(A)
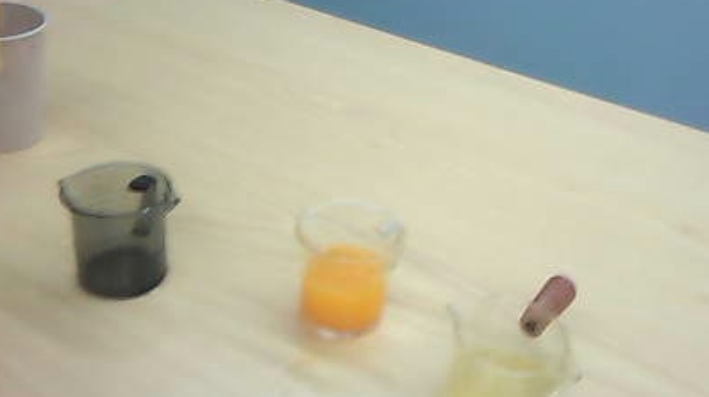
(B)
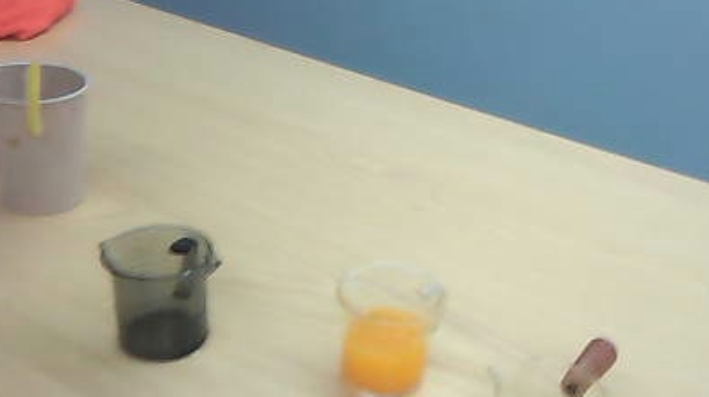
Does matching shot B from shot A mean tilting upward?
yes
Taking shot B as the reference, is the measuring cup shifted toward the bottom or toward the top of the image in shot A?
toward the top
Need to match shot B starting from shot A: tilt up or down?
up
